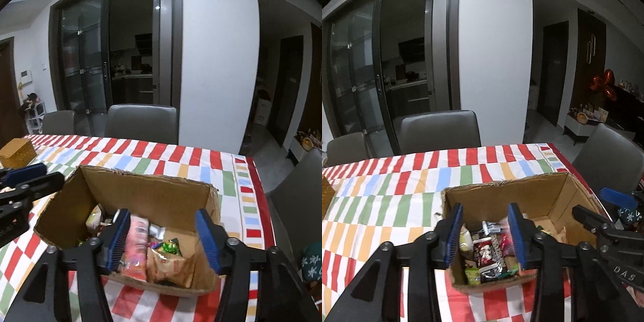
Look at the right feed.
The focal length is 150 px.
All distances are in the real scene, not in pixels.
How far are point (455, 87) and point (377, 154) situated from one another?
1227 mm

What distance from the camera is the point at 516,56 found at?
1003 millimetres

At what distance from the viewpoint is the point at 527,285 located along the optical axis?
0.692 feet

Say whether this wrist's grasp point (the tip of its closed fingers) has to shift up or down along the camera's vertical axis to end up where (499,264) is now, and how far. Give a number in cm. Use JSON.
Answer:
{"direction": "down", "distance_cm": 14.5}

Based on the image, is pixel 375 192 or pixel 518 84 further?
pixel 518 84

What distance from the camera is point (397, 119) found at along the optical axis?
293.7cm

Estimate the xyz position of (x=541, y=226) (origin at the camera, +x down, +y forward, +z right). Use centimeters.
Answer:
(14.7, 30.2, 13.0)

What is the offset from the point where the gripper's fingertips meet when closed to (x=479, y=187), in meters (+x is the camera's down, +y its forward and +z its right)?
(-0.001, 0.103, -0.008)

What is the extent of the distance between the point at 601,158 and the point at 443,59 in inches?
53.34

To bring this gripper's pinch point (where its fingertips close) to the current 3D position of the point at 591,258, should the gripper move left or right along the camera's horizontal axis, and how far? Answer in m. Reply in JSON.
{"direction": "right", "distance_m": 0.056}

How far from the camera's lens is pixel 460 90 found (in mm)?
1143

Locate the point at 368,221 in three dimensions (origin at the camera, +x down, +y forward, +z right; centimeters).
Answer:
(16.4, 31.2, -32.2)

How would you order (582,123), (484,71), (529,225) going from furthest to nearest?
(582,123)
(484,71)
(529,225)

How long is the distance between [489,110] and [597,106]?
2.076 metres

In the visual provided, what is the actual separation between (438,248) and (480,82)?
1253 millimetres

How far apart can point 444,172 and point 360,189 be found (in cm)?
32.5

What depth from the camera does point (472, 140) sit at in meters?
0.685

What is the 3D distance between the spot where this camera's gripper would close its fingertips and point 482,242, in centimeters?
16.8

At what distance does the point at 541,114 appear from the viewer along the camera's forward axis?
3115 mm

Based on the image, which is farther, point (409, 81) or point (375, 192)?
point (409, 81)

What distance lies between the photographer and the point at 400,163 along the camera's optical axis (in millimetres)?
521

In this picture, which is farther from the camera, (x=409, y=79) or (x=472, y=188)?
(x=409, y=79)

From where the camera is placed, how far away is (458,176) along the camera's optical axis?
18.44 inches

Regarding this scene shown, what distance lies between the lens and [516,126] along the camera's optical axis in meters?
1.402

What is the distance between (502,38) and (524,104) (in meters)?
0.626

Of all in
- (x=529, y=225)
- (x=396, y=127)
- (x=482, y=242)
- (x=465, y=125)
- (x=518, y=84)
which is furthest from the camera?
(x=396, y=127)

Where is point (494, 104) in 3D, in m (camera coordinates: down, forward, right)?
(-0.487, 1.250, 0.102)
